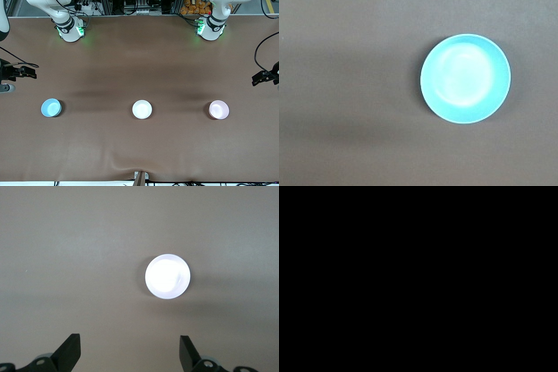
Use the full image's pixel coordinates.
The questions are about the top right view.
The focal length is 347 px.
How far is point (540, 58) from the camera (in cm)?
48.8
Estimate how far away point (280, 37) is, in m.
0.491
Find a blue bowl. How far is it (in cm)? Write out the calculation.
Location: (464, 80)
Opposite edges: (419, 78), (510, 78)
Size in pixels = 510 − 419 = 91 px
True size ≈ 12.2 cm
Depth = focal length × true size ÷ size in pixels = 347 × 12.2 ÷ 91 = 46.5 cm
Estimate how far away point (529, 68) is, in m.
0.493
